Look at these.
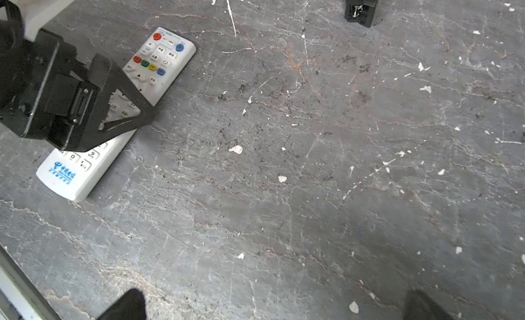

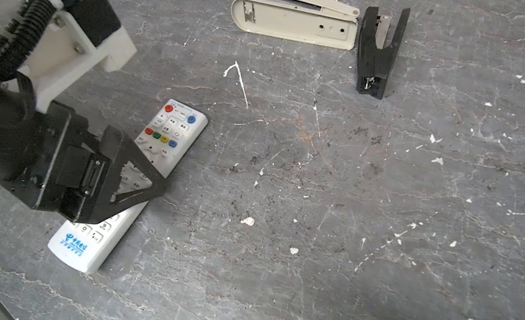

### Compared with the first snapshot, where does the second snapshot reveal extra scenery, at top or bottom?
top

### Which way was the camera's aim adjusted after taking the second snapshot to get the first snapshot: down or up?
down

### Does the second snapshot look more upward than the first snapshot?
yes

